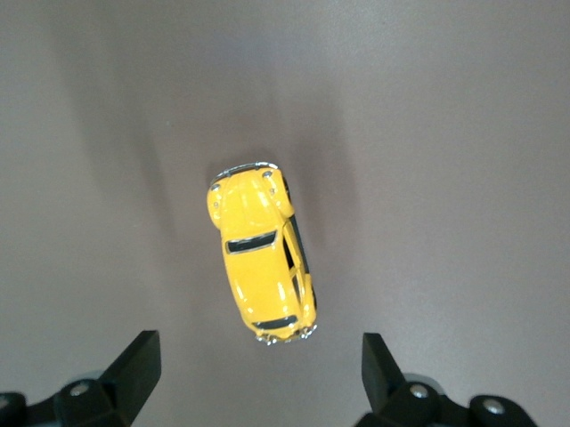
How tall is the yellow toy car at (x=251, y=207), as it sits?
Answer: 3.4 cm.
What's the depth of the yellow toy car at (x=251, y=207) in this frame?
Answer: 18.8 cm.
